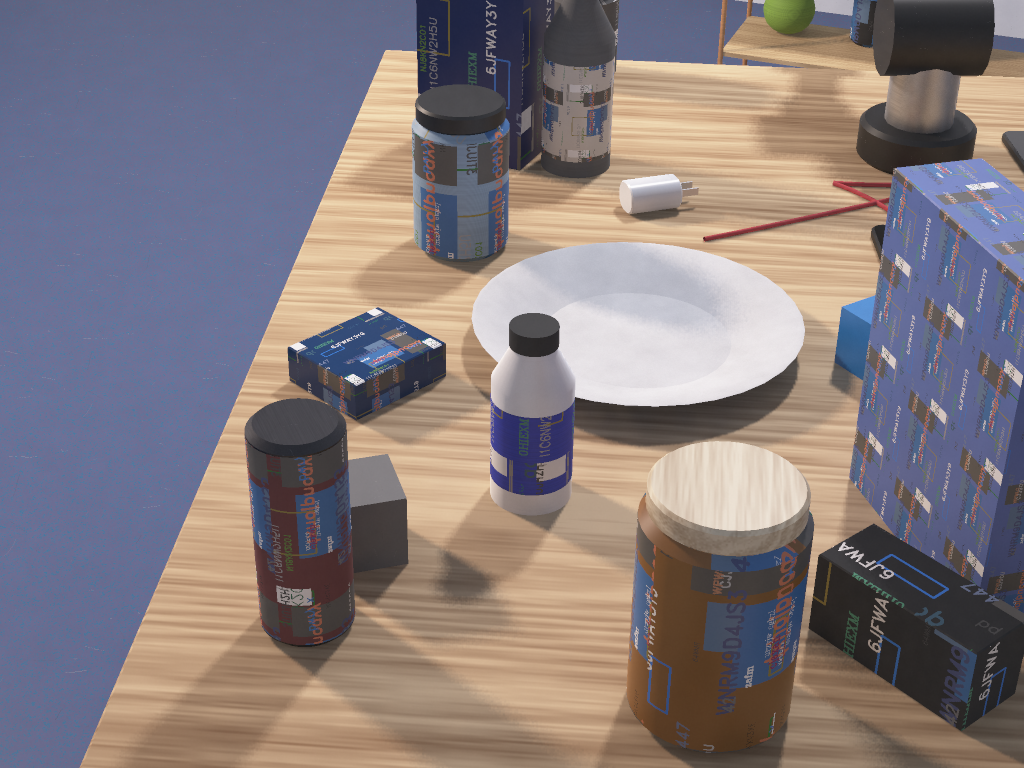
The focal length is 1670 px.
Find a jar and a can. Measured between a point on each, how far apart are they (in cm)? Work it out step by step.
Jar: pixel (460, 172), depth ≈ 126.7 cm
Can: pixel (301, 520), depth ≈ 87.2 cm
Gap in the image plane ≈ 24.2 cm
Depth gap = 126.7 - 87.2 = 39.5 cm
Distance = sqrt(gap in the image plane^2 + depth gap^2) = sqrt(24.2^2 + 39.5^2) = 46.3 cm
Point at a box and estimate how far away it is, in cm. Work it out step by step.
Position in the image: (918, 625)
Edges: (881, 676), (952, 571)
Size in the image = sqrt((952 - 881)^2 + (676 - 571)^2) = 127 px
True size ≈ 6.8 cm
Distance from the camera = focal length * true size / size in the image = 1670 * 6.8 / 127 = 89.4 cm
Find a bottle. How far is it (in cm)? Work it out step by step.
Position in the image: (532, 420)
Edges: (530, 514), (535, 313)
Size in the image = sqrt((535 - 530)^2 + (514 - 313)^2) = 201 px
True size ≈ 12.7 cm
Distance from the camera = focal length * true size / size in the image = 1670 * 12.7 / 201 = 105.5 cm
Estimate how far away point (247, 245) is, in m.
3.00
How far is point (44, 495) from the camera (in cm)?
233.8
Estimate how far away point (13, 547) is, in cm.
223.6
